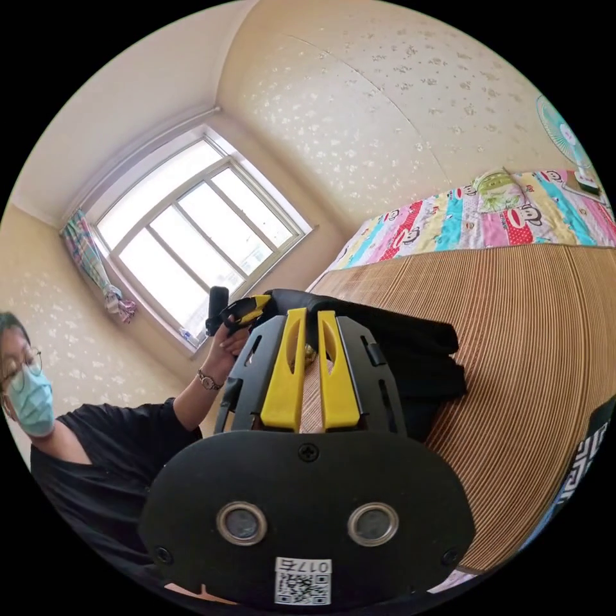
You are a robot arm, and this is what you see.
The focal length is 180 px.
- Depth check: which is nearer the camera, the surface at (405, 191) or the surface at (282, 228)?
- the surface at (405, 191)
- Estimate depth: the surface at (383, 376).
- 7 cm
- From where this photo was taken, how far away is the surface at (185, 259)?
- 148 cm
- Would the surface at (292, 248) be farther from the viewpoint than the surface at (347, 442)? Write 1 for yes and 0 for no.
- 1
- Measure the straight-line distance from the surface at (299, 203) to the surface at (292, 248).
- 51 cm
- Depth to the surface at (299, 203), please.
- 167 cm
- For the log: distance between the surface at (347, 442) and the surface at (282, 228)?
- 207 cm
